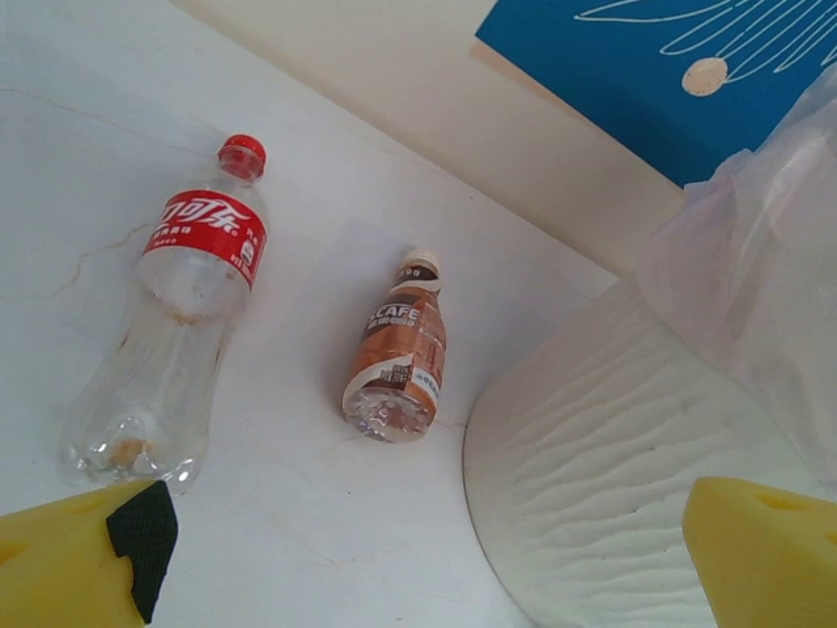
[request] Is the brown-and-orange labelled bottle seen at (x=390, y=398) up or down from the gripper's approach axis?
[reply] down
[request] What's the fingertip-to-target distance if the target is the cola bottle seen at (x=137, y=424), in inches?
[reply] roughly 7.9 inches
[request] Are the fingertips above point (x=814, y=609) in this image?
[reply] yes
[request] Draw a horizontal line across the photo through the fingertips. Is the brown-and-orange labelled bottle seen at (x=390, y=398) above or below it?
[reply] above
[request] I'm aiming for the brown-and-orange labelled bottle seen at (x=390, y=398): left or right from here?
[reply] left
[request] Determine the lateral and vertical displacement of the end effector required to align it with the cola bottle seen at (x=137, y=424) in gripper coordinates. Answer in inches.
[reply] left 5.3 inches, down 3.2 inches
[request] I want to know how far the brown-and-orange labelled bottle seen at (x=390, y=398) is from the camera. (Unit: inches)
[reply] roughly 11.9 inches
